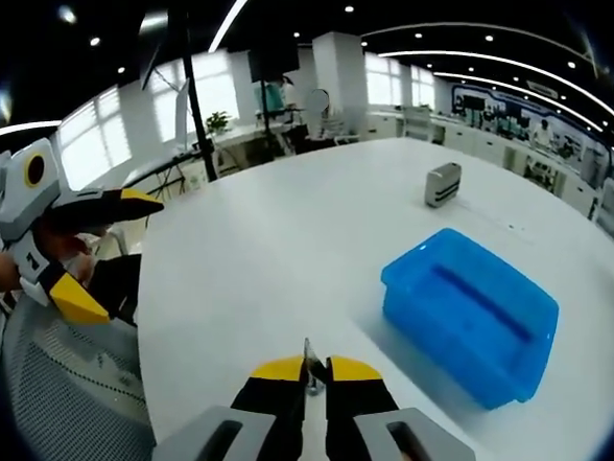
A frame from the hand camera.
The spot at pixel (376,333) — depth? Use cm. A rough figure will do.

18cm

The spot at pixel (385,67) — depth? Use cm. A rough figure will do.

423cm

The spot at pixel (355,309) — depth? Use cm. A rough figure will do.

20cm

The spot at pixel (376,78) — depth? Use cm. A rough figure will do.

430cm

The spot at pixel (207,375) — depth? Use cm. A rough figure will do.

15cm

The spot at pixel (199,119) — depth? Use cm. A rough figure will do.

69cm

